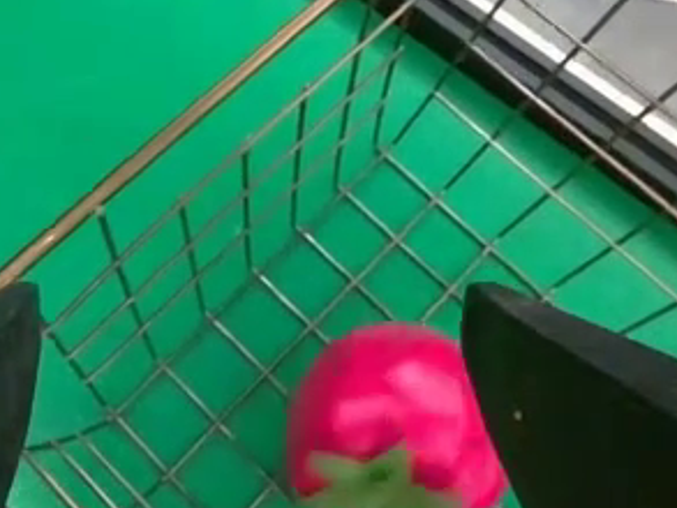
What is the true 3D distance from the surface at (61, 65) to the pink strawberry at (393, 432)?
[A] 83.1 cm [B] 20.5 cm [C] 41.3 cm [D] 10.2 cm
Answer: B
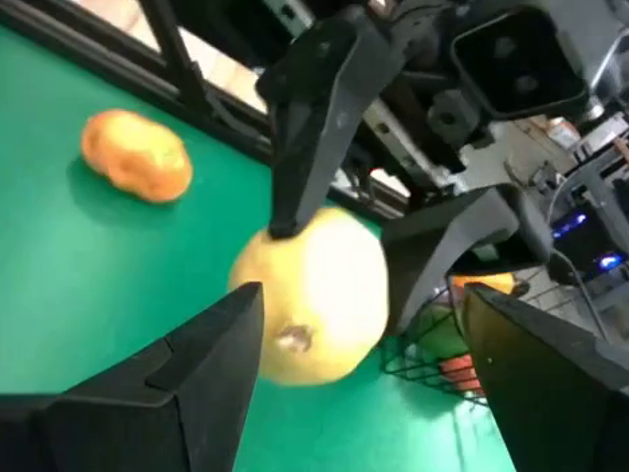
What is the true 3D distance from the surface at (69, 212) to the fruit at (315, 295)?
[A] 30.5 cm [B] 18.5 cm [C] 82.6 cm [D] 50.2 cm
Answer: A
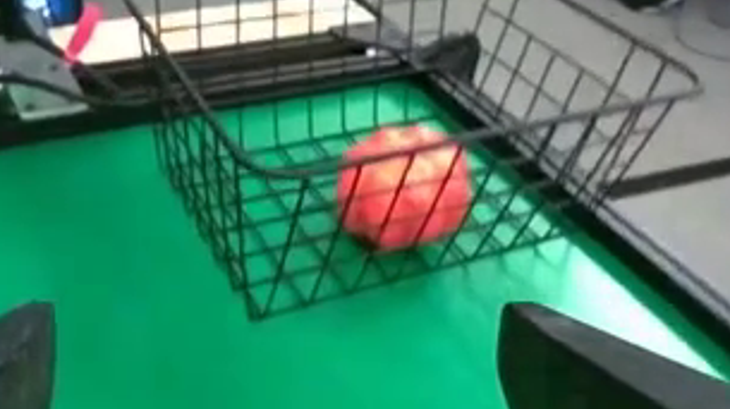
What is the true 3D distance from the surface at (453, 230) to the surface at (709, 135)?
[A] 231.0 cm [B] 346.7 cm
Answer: A
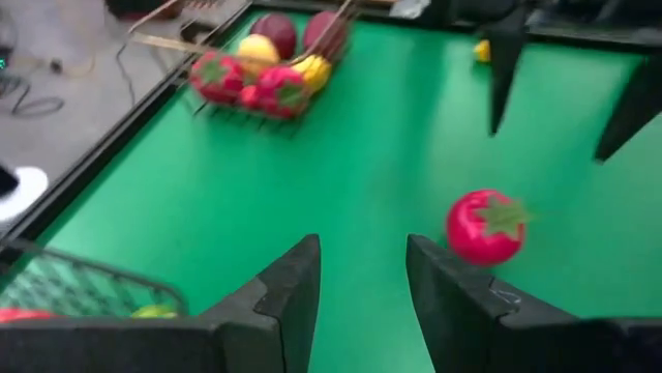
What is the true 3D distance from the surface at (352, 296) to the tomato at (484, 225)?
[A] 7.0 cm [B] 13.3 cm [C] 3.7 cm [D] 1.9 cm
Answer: B
